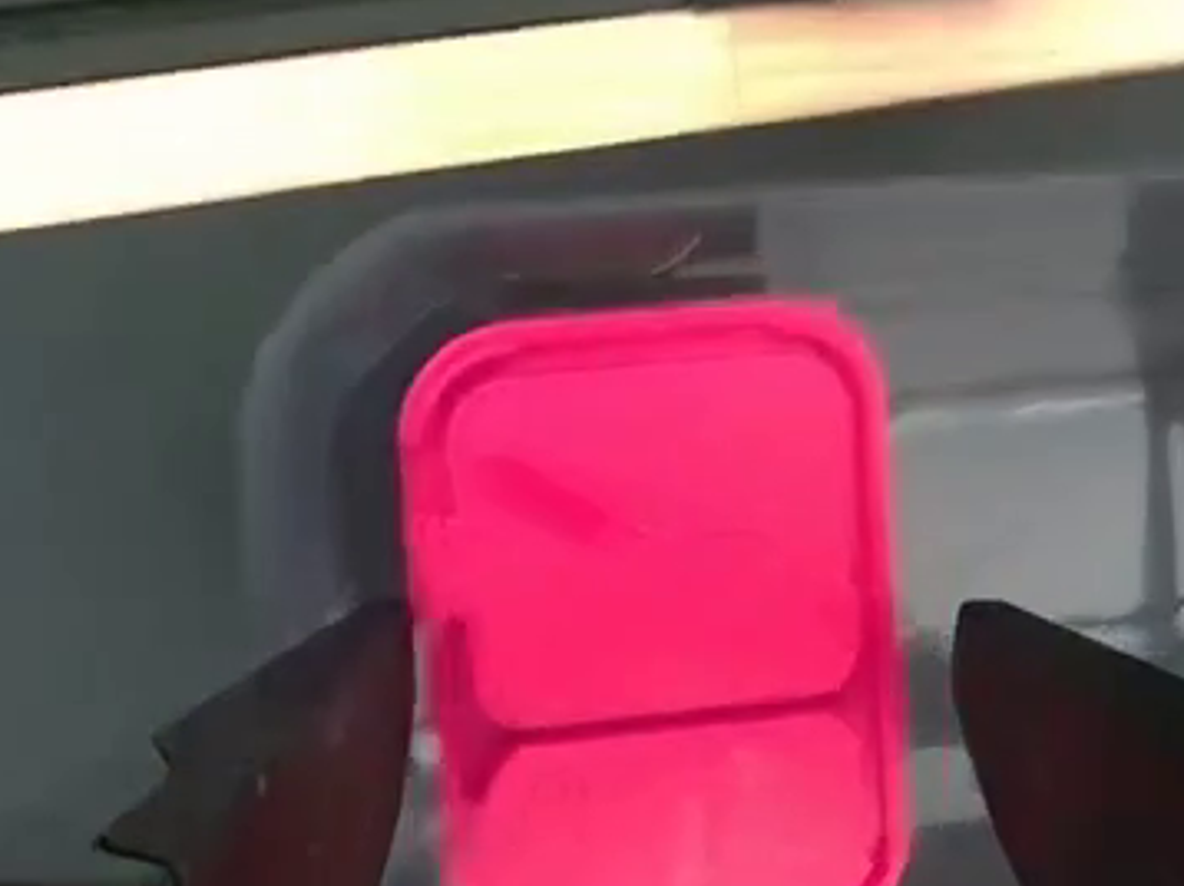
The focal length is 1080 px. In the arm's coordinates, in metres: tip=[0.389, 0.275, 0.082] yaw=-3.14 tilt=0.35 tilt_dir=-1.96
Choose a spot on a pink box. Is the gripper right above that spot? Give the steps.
Pink box: at (653, 619)
Spot straight below the gripper: (676, 638)
Offset right in the picture ≈ -0.002 m
Offset up in the picture ≈ 0.002 m
Picture right, in the arm's axes = (cos(yaw), sin(yaw)) = (cos(-3.14), sin(-3.14)) = (-1.000, -0.002)
Picture up, in the arm's axes = (-sin(yaw), cos(yaw)) = (0.002, -1.000)
Move = offset right * picture right + offset up * picture up = -0.002 * (-1.000, -0.002) + 0.002 * (0.002, -1.000) = (0.002, -0.002) m
Goal = tip + move = (0.389, 0.275) + (0.002, -0.002) = (0.391, 0.273) m
Distance to move = sqrt(0.002^2 + (-0.002)^2) = 0.003 m
Lined up (within 0.02 m)? 0.003 < 0.02, so yes
